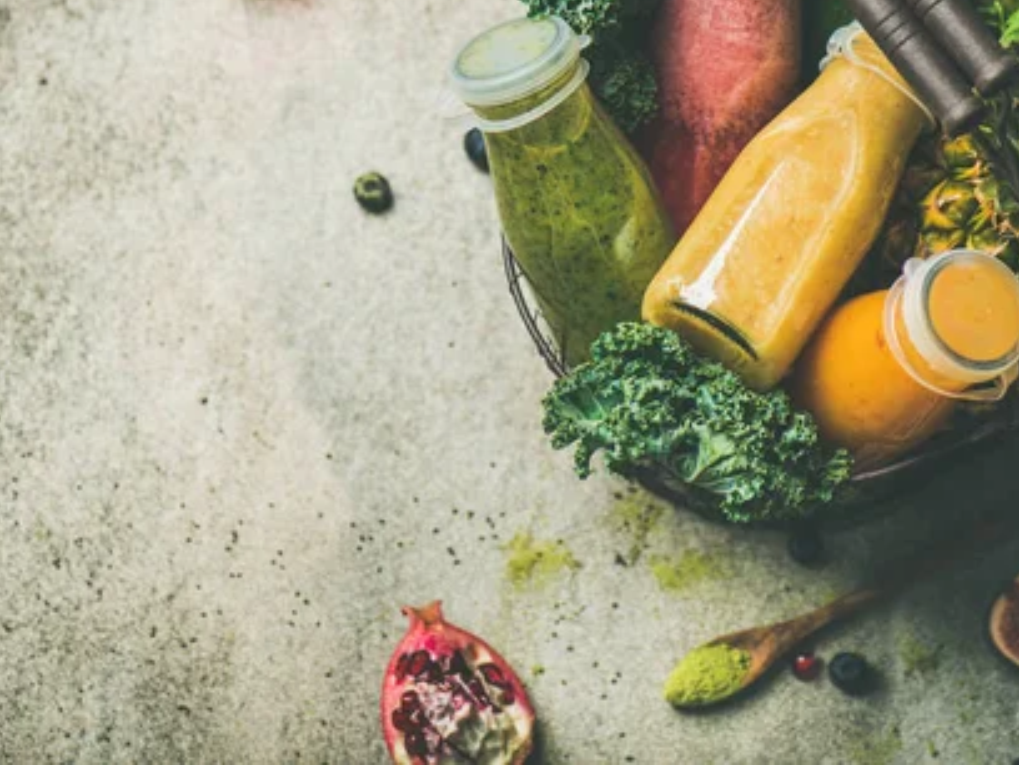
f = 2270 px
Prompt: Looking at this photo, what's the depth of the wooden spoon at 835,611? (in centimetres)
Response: 96 centimetres.

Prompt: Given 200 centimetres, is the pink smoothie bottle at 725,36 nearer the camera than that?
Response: Yes.

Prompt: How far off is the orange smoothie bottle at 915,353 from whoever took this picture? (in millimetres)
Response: 786 millimetres.

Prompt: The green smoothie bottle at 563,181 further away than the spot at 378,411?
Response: No.

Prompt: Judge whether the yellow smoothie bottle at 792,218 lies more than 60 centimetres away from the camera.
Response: Yes.

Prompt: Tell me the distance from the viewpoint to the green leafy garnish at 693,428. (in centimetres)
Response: 80 centimetres.

